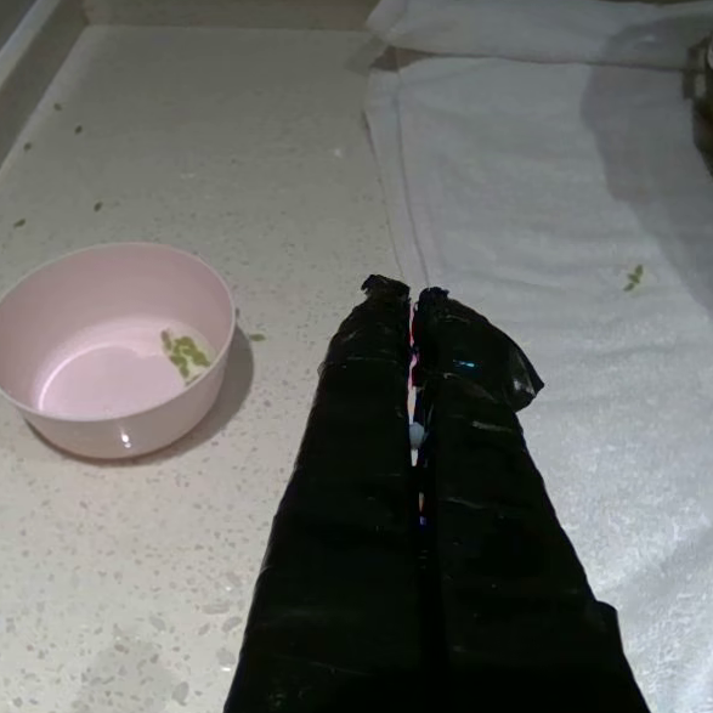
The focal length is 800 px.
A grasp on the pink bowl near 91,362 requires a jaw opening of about 11.7 cm.
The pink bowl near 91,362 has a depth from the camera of 41.3 cm.
